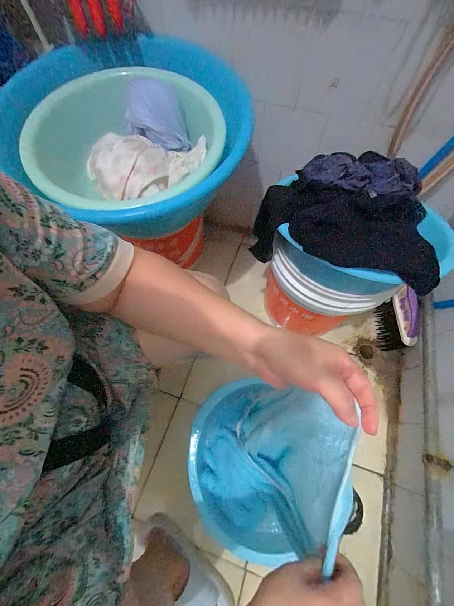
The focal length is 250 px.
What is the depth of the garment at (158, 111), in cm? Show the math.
Edge pixels: (162, 81), (162, 147)
Physical span ≈ 14.2 cm
Apparent span = 147 − 81 = 66 px
Depth = focal length × physical span / apparent span = 250 × 14.2 / 66 = 53.8 cm
